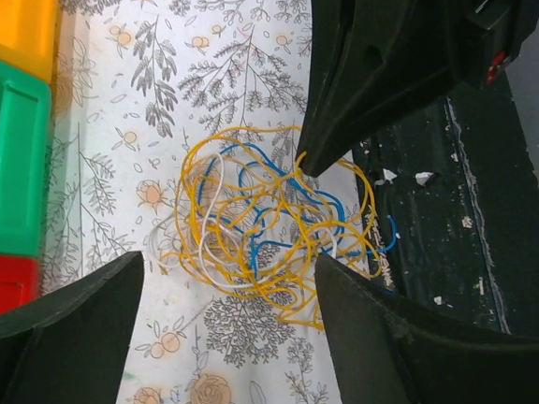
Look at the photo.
Is the yellow bin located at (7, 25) inside 40 cm of the manipulator's finger tips?

Yes.

